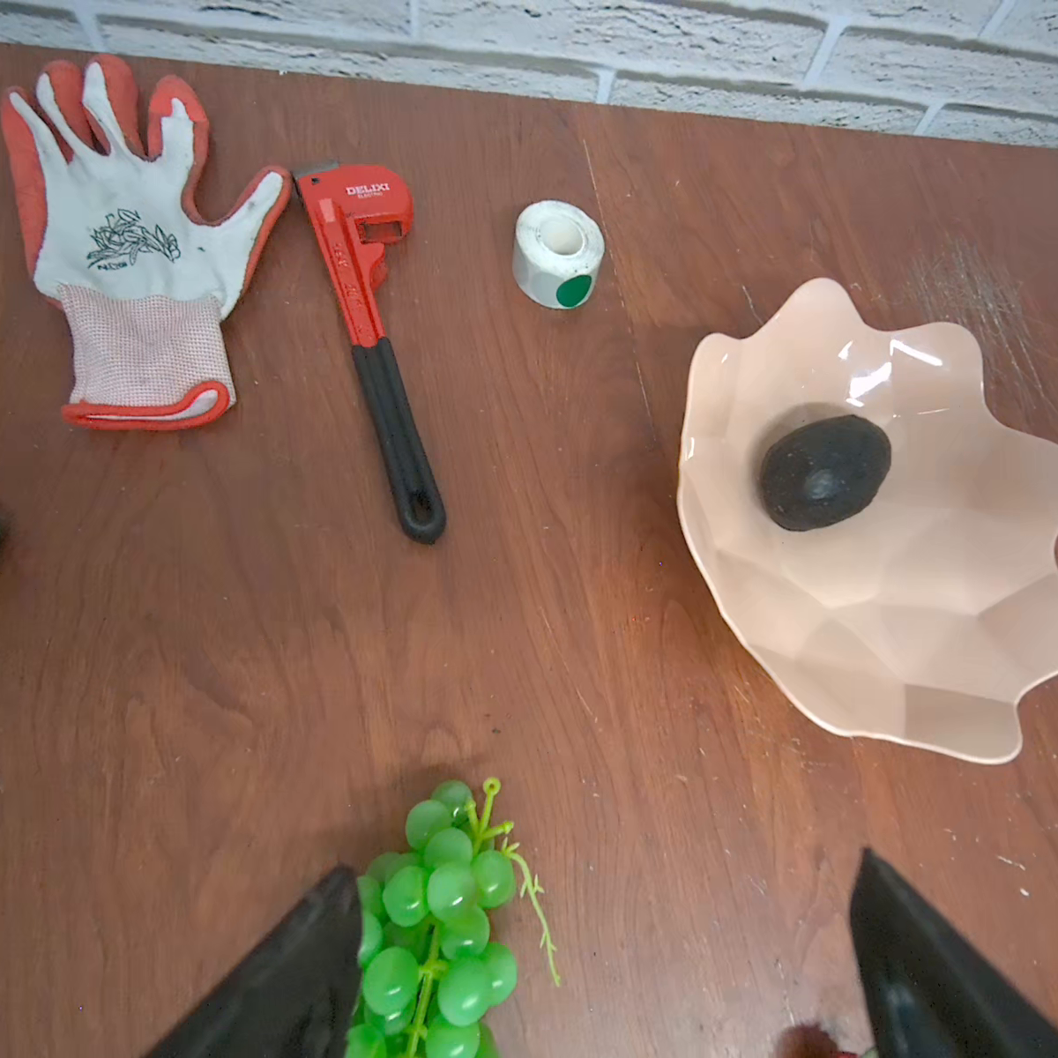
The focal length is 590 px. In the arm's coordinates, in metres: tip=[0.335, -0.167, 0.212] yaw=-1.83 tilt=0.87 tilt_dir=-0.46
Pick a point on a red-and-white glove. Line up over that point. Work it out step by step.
Red-and-white glove: pixel (145, 273)
Where the gripper would land: (511, 835)
Gap right in the picture ≈ -0.202 m
Gap up in the picture ≈ 0.253 m
Picture right, in the arm's axes = (cos(yaw), sin(yaw)) = (cos(-1.83), sin(-1.83)) = (-0.256, -0.967)
Picture up, in the arm's axes = (-sin(yaw), cos(yaw)) = (0.967, -0.256)
Move = gap right × picture right + gap up × picture up = -0.202 × (-0.256, -0.967) + 0.253 × (0.967, -0.256) = (0.296, 0.131) m
Target = tip + move = (0.335, -0.167) + (0.296, 0.131) = (0.631, -0.036) m
Length of the move = √(0.296² + 0.131²) = 0.324 m
Lined up before moving (within 0.02 m)? 0.324 ≥ 0.02, so no
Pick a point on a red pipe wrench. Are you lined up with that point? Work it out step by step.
Red pipe wrench: pixel (357, 200)
Where the gripper would land: (511, 835)
Gap right in the picture ≈ -0.107 m
Gap up in the picture ≈ 0.316 m
Picture right, in the arm's axes = (cos(yaw), sin(yaw)) = (cos(-1.83), sin(-1.83)) = (-0.256, -0.967)
Picture up, in the arm's axes = (-sin(yaw), cos(yaw)) = (0.967, -0.256)
Move = gap right × picture right + gap up × picture up = -0.107 × (-0.256, -0.967) + 0.316 × (0.967, -0.256) = (0.333, 0.023) m
Target = tip + move = (0.335, -0.167) + (0.333, 0.023) = (0.668, -0.144) m
Length of the move = √(0.333² + 0.023²) = 0.334 m
Lined up (within 0.02 m)? 0.334 ≥ 0.02, so no
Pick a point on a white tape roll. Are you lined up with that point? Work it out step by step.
White tape roll: pixel (557, 236)
Where the gripper would land: (511, 835)
Gap right in the picture ≈ 0.010 m
Gap up in the picture ≈ 0.319 m
Picture right, in the arm's axes = (cos(yaw), sin(yaw)) = (cos(-1.83), sin(-1.83)) = (-0.256, -0.967)
Picture up, in the arm's axes = (-sin(yaw), cos(yaw)) = (0.967, -0.256)
Move = gap right × picture right + gap up × picture up = 0.010 × (-0.256, -0.967) + 0.319 × (0.967, -0.256) = (0.306, -0.091) m
Target = tip + move = (0.335, -0.167) + (0.306, -0.091) = (0.641, -0.258) m
Length of the move = √(0.306² + (-0.091)²) = 0.319 m
Lined up (within 0.02 m)? 0.319 ≥ 0.02, so no
